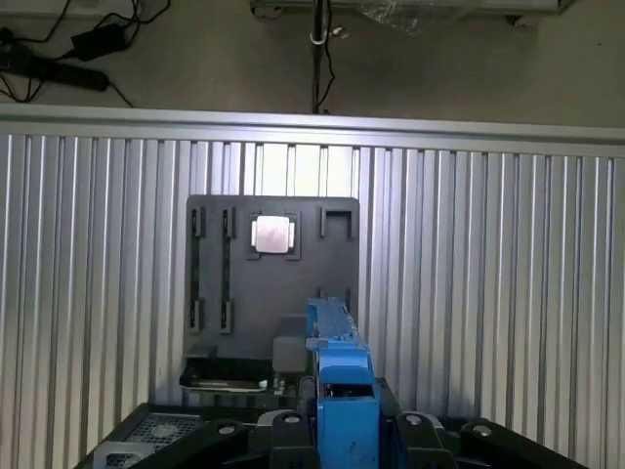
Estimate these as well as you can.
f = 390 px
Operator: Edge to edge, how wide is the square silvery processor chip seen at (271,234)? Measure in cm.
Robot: My estimate is 4.6 cm.
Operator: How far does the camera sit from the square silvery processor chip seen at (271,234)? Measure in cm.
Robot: That's 44.5 cm.
